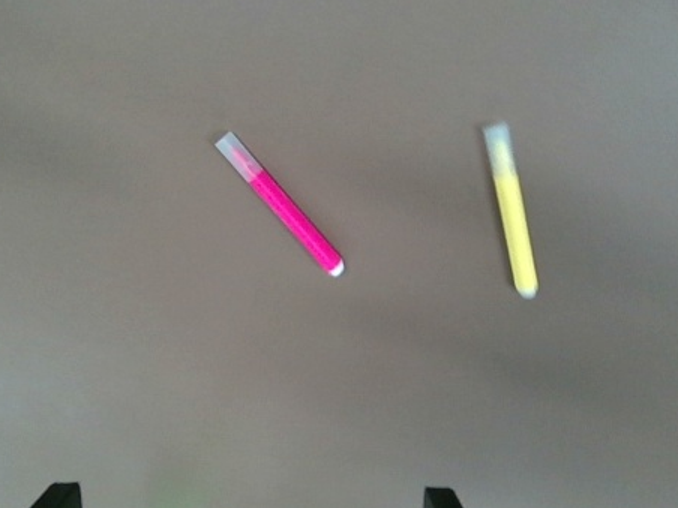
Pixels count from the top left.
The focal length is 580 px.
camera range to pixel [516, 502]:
55.1 centimeters.
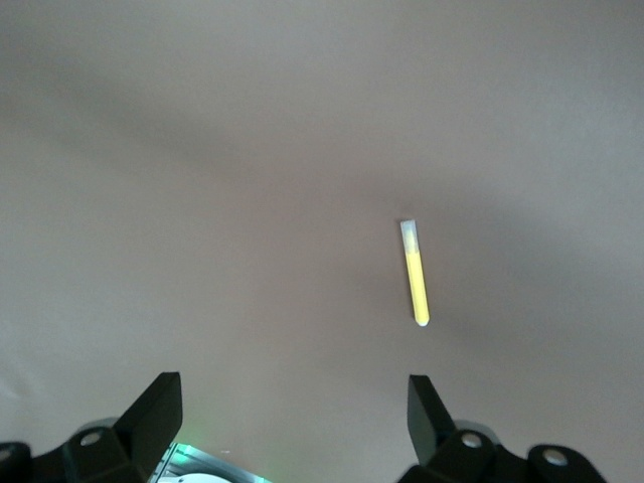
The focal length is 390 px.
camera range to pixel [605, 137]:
36.7 centimeters.
